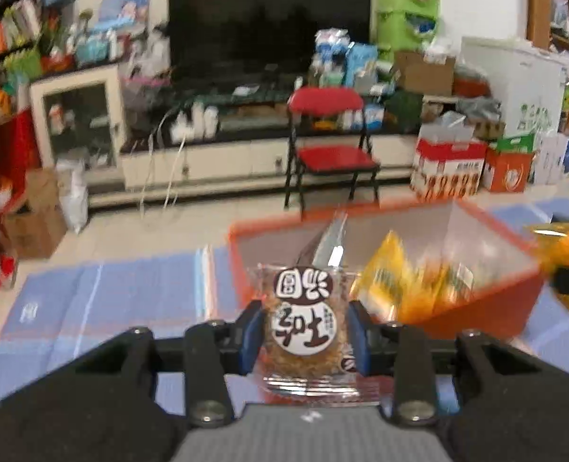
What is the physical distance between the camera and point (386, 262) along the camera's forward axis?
35.8 centimetres

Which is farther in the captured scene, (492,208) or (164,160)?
(164,160)

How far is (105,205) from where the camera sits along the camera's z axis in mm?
1483

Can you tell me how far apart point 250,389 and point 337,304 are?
0.207 meters

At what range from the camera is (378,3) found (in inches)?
67.09

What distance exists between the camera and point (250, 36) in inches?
60.93

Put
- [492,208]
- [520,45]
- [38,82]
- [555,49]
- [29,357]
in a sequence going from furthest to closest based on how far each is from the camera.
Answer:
[555,49]
[520,45]
[38,82]
[492,208]
[29,357]

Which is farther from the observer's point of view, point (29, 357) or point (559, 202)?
point (559, 202)

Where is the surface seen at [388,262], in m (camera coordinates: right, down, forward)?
(0.108, 0.033, 0.357)

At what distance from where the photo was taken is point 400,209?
1.302 ft

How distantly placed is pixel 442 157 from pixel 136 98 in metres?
1.430

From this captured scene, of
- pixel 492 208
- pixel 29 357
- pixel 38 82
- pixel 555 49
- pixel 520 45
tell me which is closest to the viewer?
pixel 29 357

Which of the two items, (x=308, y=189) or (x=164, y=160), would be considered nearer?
(x=164, y=160)

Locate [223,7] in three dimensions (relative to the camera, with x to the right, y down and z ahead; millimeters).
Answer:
(-321, -1075, 1452)

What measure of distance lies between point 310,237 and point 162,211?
1288mm

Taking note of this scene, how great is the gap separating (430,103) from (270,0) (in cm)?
96.6

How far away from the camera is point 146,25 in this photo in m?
1.663

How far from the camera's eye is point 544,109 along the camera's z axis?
1.625m

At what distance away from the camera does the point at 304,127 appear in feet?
5.062

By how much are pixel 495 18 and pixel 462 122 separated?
116.6 centimetres

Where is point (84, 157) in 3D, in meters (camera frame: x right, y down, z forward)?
(-0.995, -0.350, 1.518)

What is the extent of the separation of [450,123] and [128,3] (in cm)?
190.1

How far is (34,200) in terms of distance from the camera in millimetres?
1127
